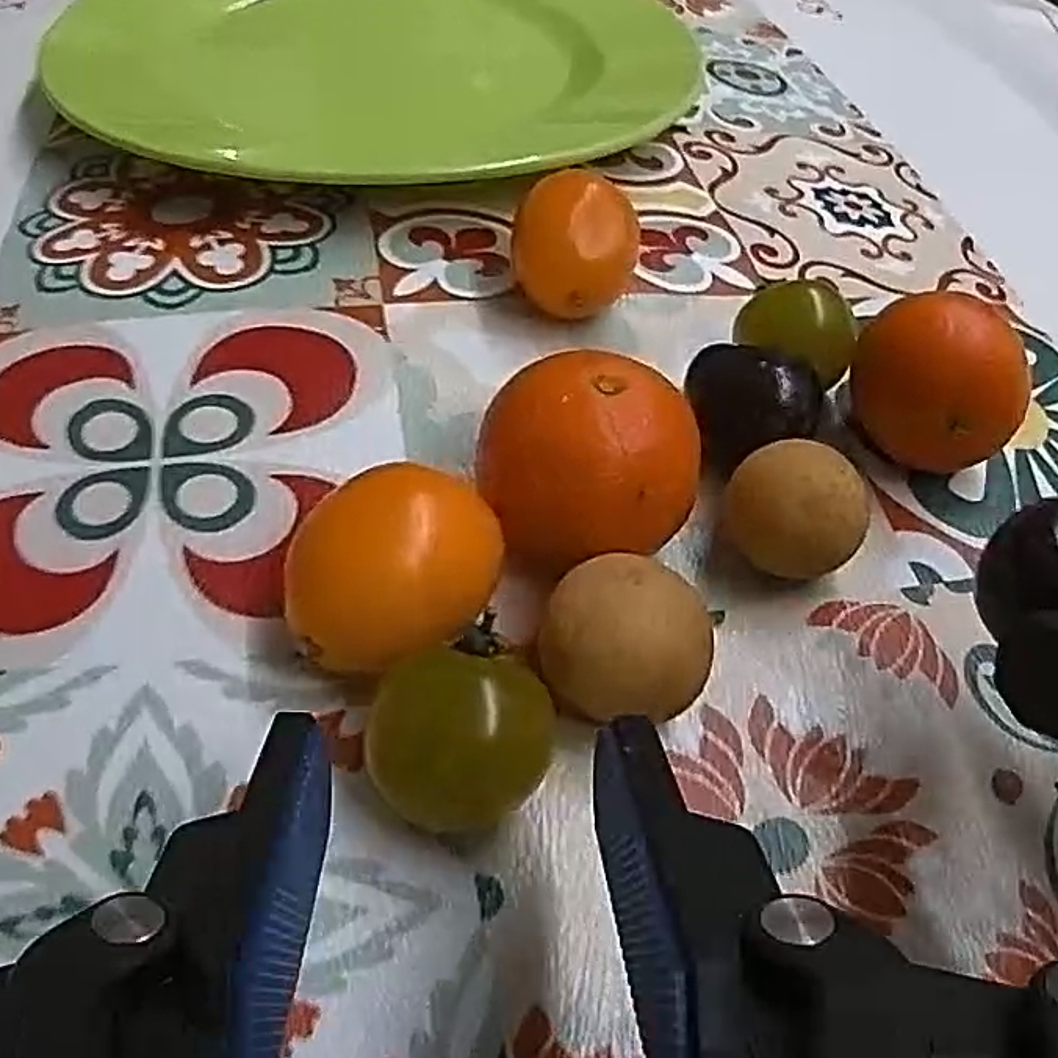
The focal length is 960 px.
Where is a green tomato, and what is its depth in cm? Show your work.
Location: (459, 730)
Endpoints: (366, 727), (550, 755)
Apparent size = sqrt((550 - 366)**2 + (755 - 727)**2) = 186 px
Actual size ~ 2.7 cm
Depth = focal length * actual size / apparent size = 960 * 2.7 / 186 = 13.9 cm
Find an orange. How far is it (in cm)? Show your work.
Location: (390, 567)
Endpoints: (283, 609), (495, 517)
Apparent size = sqrt((495 - 283)**2 + (609 - 517)**2) = 231 px
Actual size ~ 3.6 cm
Depth = focal length * actual size / apparent size = 960 * 3.6 / 231 = 15.0 cm
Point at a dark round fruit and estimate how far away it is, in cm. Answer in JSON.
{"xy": [755, 398], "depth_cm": 18.3}
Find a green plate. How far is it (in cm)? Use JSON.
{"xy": [346, 50], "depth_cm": 30.5}
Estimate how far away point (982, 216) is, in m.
0.286
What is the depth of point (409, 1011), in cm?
12.3
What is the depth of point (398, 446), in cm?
19.3
